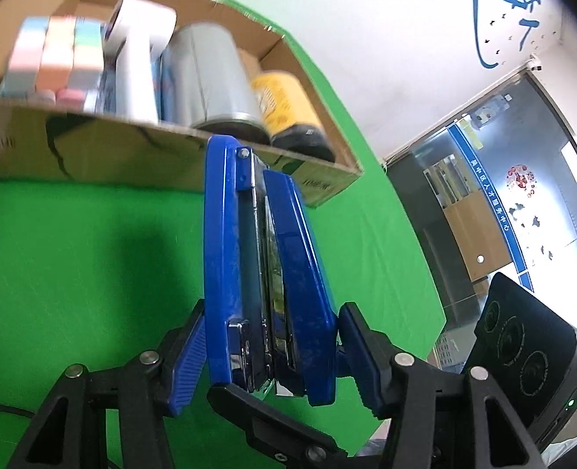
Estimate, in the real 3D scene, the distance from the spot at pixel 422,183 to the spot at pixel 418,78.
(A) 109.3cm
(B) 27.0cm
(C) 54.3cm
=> (A) 109.3cm
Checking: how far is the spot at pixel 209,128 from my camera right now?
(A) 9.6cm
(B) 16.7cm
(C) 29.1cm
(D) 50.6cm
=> (B) 16.7cm
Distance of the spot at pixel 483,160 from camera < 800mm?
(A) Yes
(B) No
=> (B) No
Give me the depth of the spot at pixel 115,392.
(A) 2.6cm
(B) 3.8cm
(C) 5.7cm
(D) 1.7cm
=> (C) 5.7cm
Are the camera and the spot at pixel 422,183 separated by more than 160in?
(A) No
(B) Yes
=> (A) No
